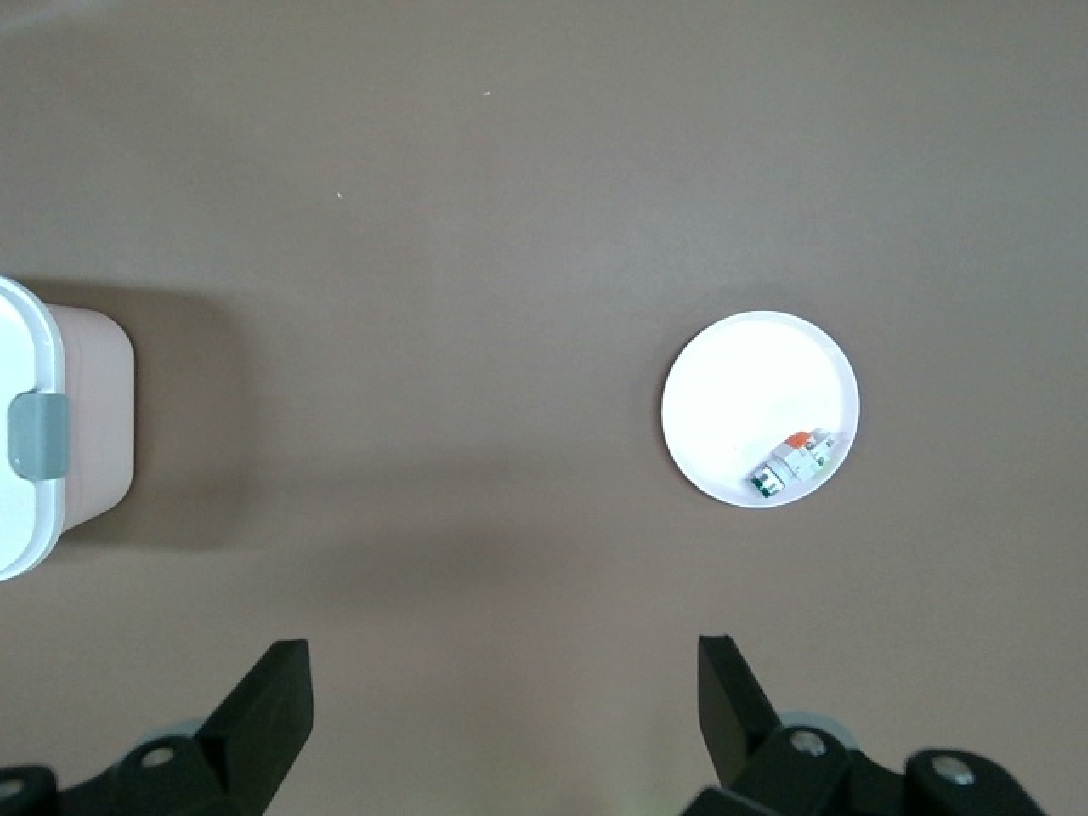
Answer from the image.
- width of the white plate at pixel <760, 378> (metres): 0.185
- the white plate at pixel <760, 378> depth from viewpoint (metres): 0.624
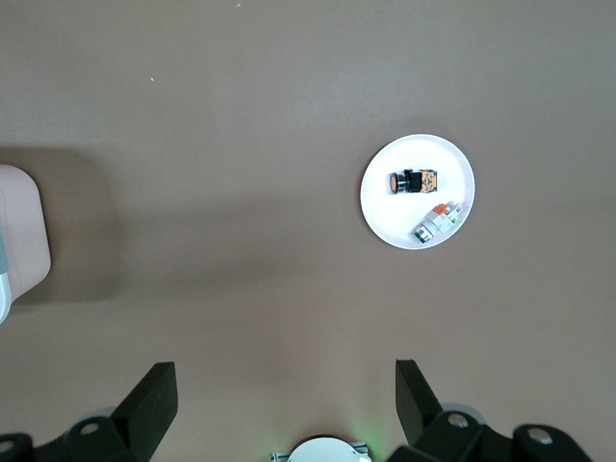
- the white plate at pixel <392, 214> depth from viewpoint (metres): 0.615
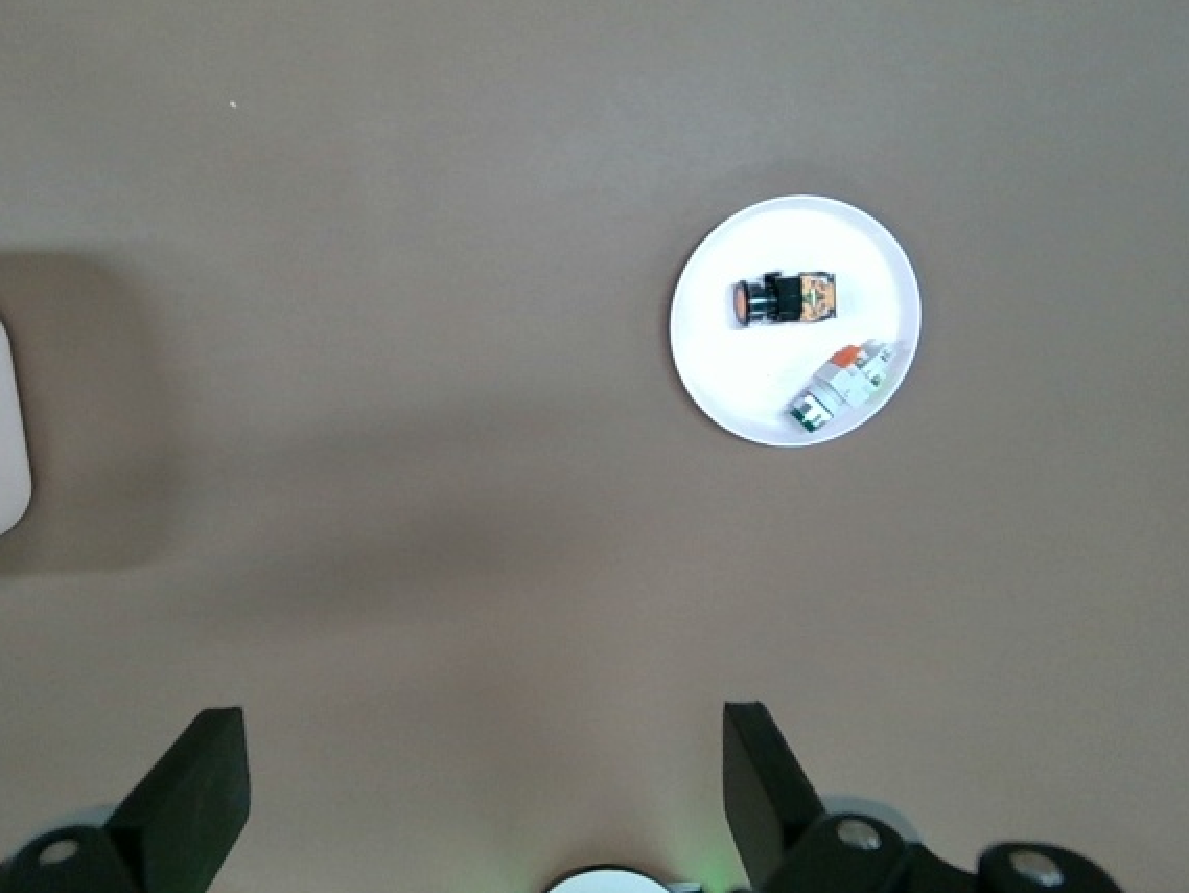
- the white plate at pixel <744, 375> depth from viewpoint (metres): 0.620
